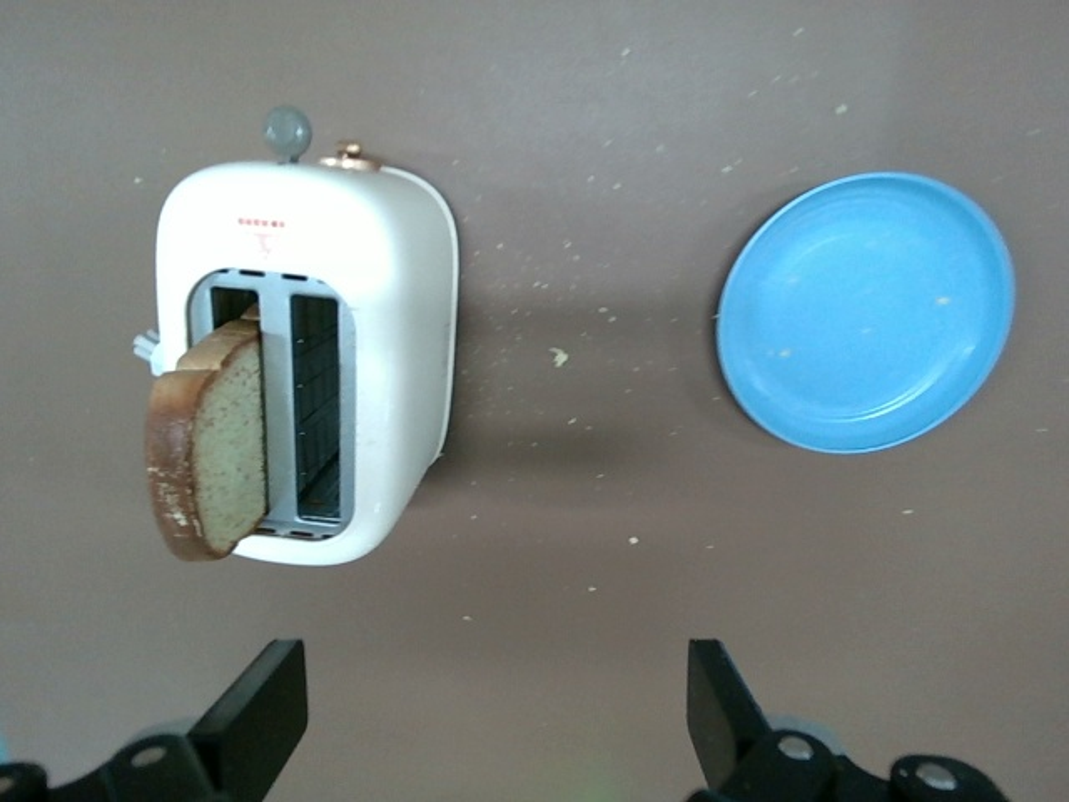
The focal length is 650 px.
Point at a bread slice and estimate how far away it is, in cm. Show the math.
Pixel: (206, 408)
Edge pixels: (200, 342), (210, 559)
Size in pixels = √((210 - 200)² + (559 - 342)²) = 217 px
Physical size ≈ 10.3 cm
Depth = focal length · physical size / size in pixels = 650 · 10.3 / 217 = 30.9 cm
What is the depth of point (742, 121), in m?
0.435
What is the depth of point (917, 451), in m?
0.505
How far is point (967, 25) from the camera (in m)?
0.412
